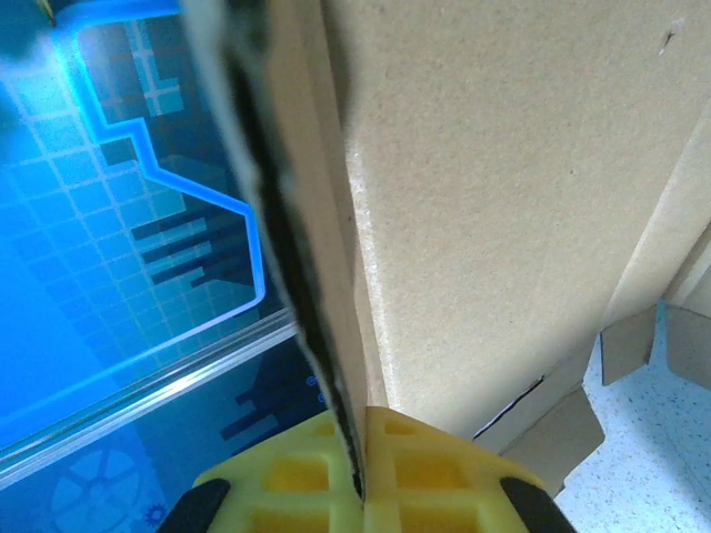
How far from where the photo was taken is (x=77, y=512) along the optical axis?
606 mm

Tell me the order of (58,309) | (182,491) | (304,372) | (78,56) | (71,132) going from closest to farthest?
(78,56) → (71,132) → (58,309) → (182,491) → (304,372)

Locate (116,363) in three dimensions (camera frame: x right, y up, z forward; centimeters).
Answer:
(-35.8, -13.8, 64.2)

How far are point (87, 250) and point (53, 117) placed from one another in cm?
16.0

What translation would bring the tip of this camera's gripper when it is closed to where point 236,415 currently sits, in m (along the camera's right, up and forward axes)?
(-0.201, -0.205, 0.623)

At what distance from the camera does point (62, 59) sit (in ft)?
1.142

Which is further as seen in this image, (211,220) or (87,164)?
(211,220)

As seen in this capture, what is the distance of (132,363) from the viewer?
66.4cm

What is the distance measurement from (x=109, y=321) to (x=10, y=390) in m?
0.147

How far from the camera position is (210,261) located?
24.08 inches

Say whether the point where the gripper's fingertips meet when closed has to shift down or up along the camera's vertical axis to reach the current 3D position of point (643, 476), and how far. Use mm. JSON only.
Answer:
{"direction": "down", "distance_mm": 158}

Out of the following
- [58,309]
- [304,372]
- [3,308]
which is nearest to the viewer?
[3,308]

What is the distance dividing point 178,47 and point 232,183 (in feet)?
0.576

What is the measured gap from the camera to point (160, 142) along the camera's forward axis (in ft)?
1.463

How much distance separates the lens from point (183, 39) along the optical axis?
1.280ft

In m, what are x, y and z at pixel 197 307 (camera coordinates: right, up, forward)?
(-0.244, -0.055, 0.663)

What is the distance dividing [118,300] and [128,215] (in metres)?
0.136

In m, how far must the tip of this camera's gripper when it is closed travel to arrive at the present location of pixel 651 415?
0.384

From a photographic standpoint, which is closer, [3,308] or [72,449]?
[3,308]

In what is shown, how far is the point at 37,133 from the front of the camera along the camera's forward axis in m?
0.375

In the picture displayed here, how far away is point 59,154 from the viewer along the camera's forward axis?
0.397m

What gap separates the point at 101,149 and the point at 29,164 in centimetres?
6.0

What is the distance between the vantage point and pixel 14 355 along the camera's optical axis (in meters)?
0.523

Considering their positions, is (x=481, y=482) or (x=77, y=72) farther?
(x=77, y=72)

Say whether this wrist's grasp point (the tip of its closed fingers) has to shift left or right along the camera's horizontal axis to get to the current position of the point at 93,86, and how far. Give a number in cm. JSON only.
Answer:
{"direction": "left", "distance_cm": 23.1}

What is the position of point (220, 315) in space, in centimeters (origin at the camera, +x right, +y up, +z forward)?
(-22.3, -7.4, 71.1)

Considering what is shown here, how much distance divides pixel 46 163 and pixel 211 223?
198 millimetres
